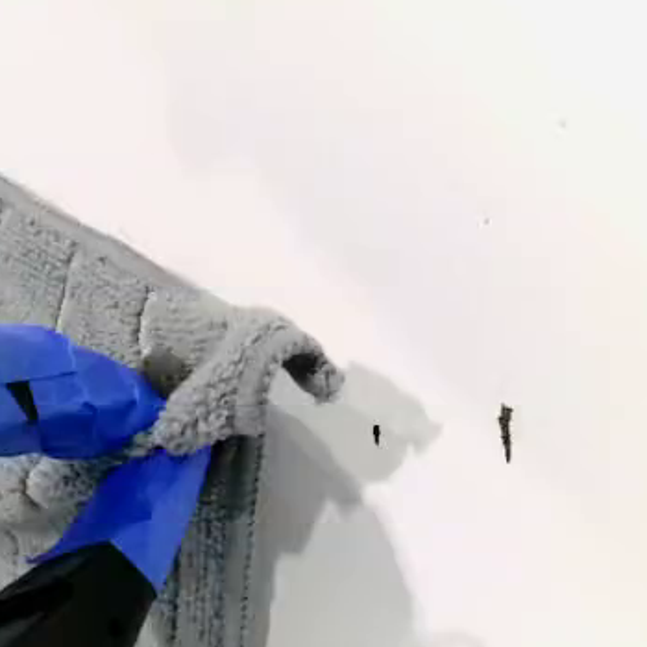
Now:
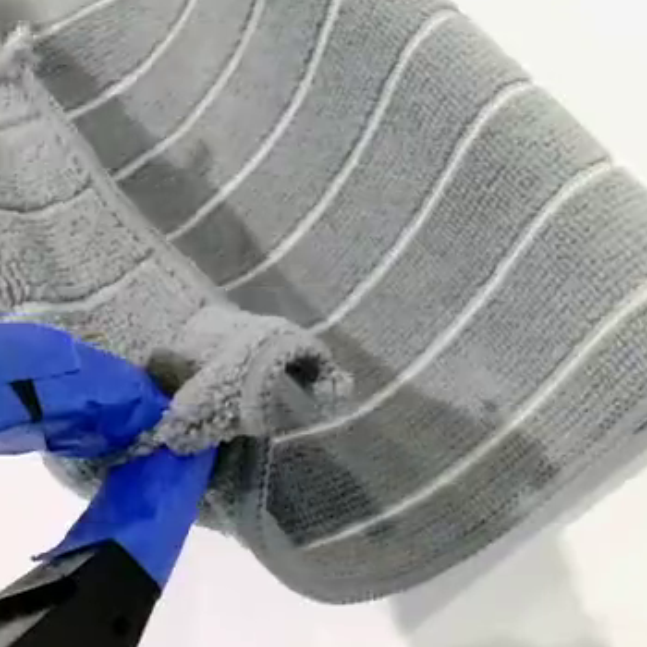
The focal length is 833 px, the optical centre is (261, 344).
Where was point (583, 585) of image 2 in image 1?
out of view
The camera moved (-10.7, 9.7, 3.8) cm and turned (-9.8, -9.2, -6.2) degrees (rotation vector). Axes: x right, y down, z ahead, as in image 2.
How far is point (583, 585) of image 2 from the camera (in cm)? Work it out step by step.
Match in image 1: out of view, so can't triangulate
Estimated depth ≈ 16.8 cm
